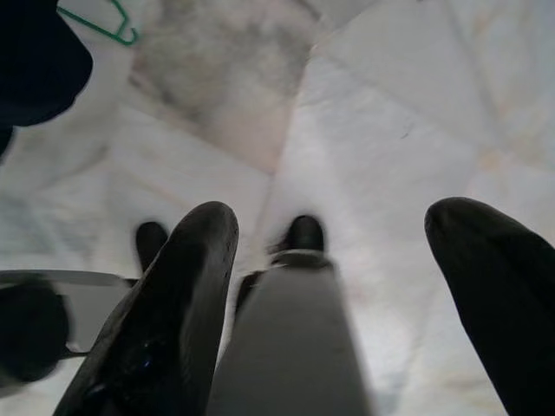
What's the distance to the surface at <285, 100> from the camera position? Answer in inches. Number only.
23.0

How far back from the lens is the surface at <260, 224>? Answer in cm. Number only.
60.1

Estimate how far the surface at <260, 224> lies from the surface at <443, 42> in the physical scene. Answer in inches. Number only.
16.6

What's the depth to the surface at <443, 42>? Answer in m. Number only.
0.563

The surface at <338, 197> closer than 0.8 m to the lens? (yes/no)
Yes.

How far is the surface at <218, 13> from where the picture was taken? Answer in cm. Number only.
57.5

